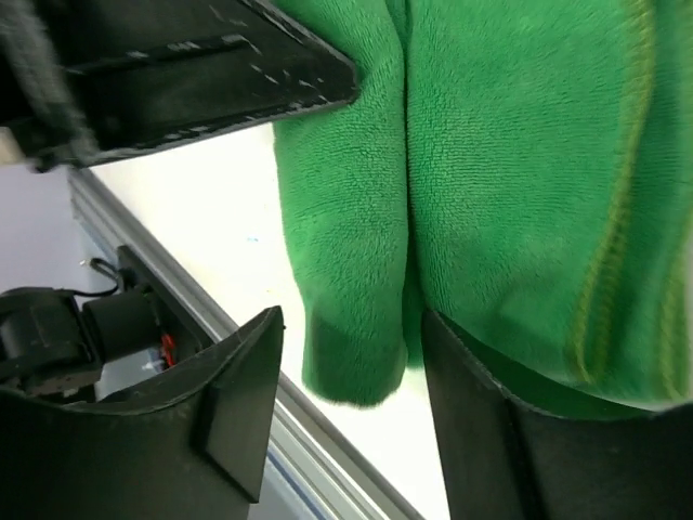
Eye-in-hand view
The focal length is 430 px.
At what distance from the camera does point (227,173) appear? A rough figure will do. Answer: 294 millimetres
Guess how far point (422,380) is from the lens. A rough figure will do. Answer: 209 millimetres
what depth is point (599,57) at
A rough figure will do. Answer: 111 millimetres
